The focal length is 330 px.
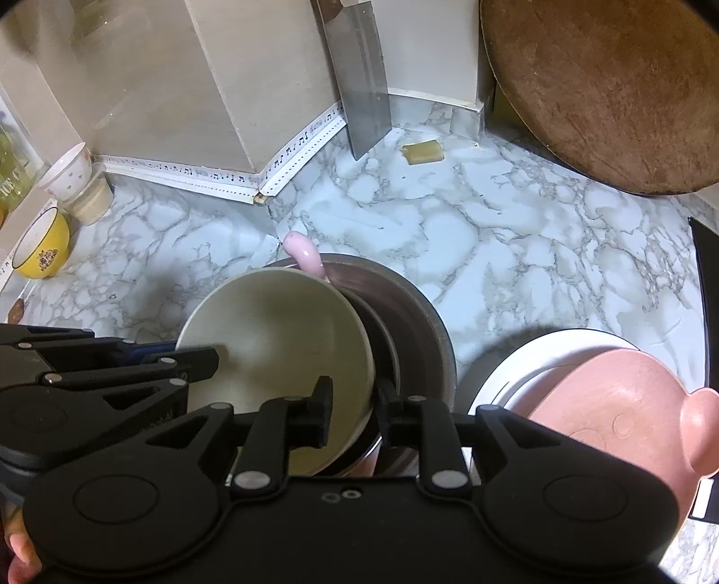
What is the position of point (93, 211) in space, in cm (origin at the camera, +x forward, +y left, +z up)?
(43.9, 45.2, 16.3)

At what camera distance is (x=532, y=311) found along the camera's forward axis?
26.8cm

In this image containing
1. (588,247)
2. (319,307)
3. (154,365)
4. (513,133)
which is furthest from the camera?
(513,133)

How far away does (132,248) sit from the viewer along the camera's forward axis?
39.1 centimetres

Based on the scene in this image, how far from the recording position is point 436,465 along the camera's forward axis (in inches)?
2.46

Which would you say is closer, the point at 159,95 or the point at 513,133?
the point at 159,95

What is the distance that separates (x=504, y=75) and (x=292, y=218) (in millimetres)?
298

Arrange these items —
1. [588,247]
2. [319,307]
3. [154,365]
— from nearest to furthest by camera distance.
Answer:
[154,365] → [319,307] → [588,247]

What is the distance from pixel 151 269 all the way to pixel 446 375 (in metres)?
0.357

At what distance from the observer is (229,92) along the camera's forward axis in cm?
22.1

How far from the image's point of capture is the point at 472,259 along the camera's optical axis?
0.995ft

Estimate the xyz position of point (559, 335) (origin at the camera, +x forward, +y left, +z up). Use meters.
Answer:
(0.216, -0.155, -0.022)

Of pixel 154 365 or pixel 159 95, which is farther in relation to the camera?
pixel 159 95

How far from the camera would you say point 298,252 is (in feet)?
0.709

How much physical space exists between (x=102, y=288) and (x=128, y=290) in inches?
2.45

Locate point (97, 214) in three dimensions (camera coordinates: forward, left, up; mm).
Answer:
(448, 449, 160)

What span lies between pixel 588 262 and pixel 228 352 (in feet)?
1.116

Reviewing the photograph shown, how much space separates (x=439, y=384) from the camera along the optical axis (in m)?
0.192

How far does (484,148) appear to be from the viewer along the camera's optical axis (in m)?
0.390

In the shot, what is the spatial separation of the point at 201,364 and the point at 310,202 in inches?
9.91

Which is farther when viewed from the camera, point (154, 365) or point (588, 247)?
point (588, 247)

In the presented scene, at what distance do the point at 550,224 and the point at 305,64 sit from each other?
0.311 metres

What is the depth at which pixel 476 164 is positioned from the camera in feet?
1.223
